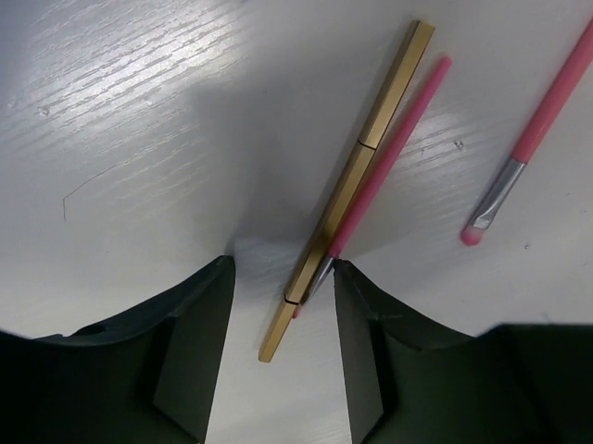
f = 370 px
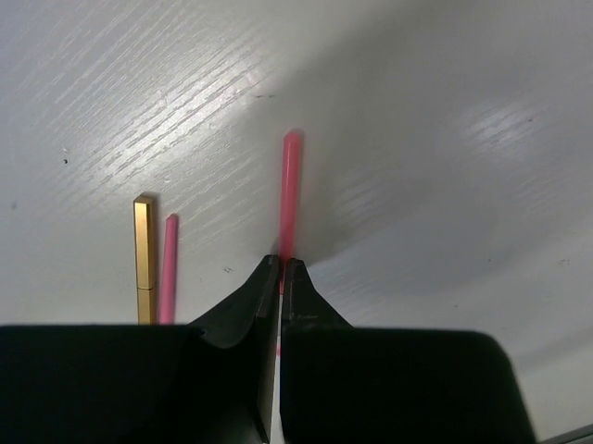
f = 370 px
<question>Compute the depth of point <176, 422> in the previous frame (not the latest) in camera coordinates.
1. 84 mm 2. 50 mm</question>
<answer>1. 84 mm</answer>
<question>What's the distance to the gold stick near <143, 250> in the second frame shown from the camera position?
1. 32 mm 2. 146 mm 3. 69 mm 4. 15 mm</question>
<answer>2. 146 mm</answer>
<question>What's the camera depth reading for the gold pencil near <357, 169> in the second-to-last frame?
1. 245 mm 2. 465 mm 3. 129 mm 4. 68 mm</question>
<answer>3. 129 mm</answer>
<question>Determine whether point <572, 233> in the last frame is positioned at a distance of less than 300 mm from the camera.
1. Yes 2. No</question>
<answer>1. Yes</answer>
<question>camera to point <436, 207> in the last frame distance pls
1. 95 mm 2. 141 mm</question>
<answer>2. 141 mm</answer>
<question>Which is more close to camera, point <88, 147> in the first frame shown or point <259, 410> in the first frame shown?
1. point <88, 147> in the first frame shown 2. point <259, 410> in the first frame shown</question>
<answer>1. point <88, 147> in the first frame shown</answer>
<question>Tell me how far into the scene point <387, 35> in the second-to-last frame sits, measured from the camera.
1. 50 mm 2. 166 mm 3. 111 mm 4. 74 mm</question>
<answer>3. 111 mm</answer>
